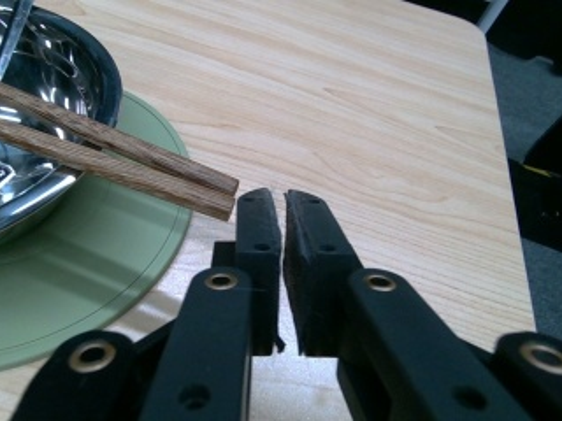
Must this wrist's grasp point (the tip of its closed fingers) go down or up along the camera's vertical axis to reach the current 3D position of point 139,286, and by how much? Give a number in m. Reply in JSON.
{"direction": "down", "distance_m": 0.023}

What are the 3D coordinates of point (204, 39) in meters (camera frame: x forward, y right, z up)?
(0.262, -0.054, 0.119)

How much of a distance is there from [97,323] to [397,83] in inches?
9.66

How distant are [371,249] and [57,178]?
0.138m

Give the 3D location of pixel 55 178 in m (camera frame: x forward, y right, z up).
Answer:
(0.110, -0.069, 0.010)

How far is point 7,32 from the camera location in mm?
152

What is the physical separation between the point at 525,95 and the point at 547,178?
0.624m

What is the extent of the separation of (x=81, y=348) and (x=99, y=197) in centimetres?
12.1

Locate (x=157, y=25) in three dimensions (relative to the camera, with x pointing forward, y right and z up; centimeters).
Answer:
(26.0, -8.7, 13.0)

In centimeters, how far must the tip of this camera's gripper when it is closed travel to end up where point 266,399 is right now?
6.7

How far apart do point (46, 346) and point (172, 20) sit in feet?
0.767

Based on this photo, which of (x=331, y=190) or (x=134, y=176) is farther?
(x=331, y=190)

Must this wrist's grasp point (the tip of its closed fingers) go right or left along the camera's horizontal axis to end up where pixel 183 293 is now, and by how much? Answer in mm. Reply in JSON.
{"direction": "left", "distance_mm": 38}

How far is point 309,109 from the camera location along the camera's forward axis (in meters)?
0.239

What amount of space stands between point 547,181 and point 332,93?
1220 millimetres

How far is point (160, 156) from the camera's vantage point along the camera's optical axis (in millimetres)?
115

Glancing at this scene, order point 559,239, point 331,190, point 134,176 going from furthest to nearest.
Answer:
point 559,239
point 331,190
point 134,176

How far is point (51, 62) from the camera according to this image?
0.521 ft

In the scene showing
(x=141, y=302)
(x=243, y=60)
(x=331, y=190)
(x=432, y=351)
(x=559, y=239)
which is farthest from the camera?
(x=559, y=239)

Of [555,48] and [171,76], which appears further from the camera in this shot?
[555,48]

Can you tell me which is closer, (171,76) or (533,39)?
(171,76)

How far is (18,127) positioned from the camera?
113 mm

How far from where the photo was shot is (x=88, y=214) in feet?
0.513

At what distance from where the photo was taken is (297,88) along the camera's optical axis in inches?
9.83

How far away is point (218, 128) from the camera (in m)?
0.212

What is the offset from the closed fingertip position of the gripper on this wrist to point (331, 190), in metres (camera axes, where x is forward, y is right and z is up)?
(0.090, 0.027, 0.017)

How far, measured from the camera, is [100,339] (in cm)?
5.8
